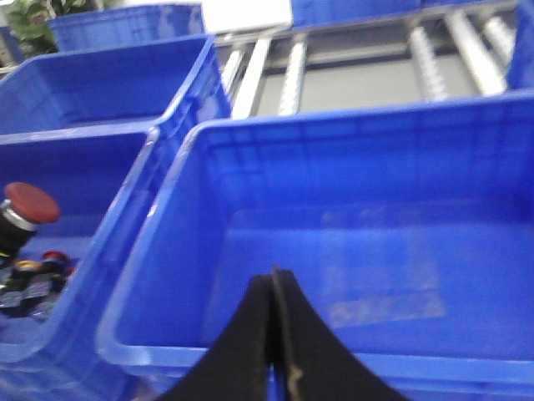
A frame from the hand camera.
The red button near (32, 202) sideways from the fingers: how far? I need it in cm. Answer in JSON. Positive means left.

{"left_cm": 16.2}

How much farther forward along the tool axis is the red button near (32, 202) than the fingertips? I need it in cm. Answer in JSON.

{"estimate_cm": 16.1}

